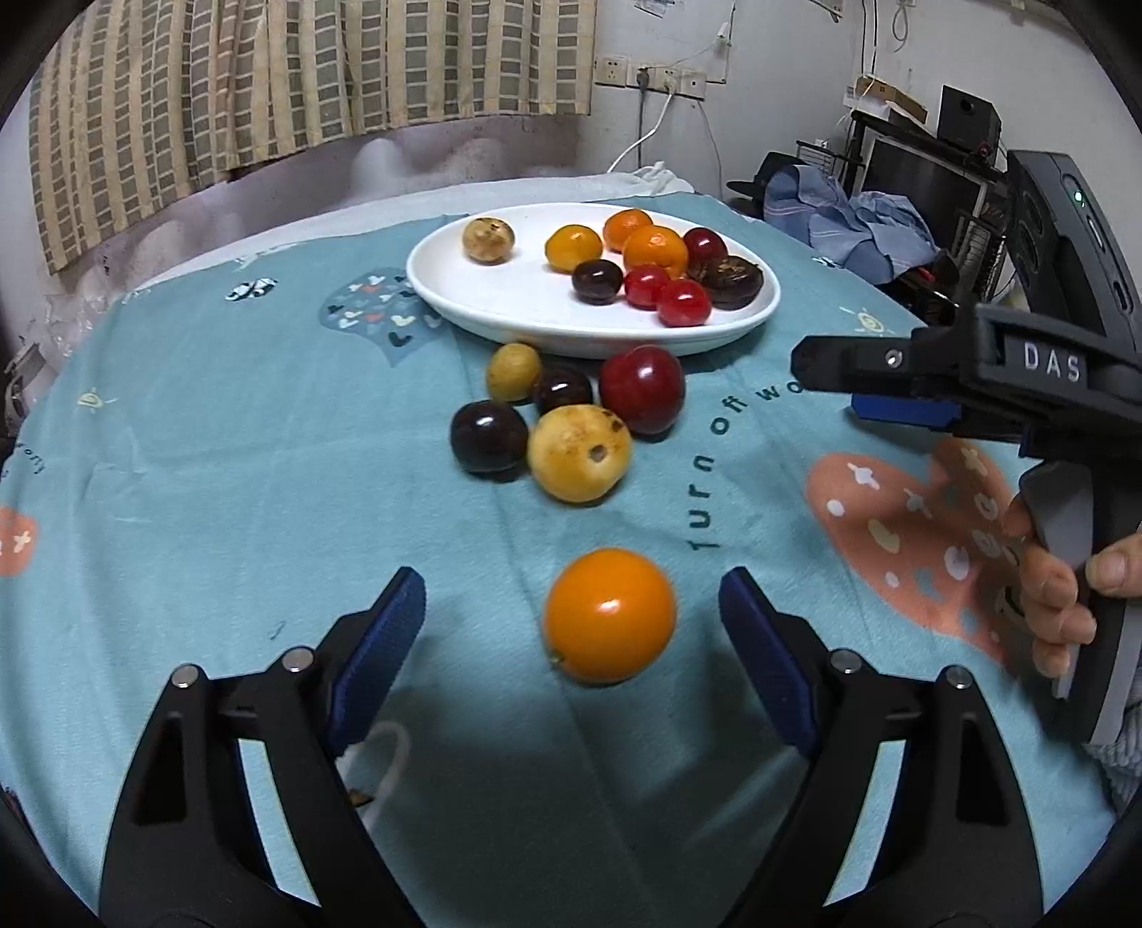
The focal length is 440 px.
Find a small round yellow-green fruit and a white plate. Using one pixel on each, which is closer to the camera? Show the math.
Small round yellow-green fruit: at (580, 446), depth ≈ 15.1 cm
White plate: at (513, 301), depth ≈ 27.1 cm
Depths: 15.1 < 27.1
Closer: small round yellow-green fruit
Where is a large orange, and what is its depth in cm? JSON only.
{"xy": [608, 617], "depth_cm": 10.5}
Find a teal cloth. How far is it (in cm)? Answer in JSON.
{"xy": [223, 475], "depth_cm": 16.3}
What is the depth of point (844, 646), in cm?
11.9
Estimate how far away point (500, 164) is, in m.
0.903
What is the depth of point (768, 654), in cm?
8.0
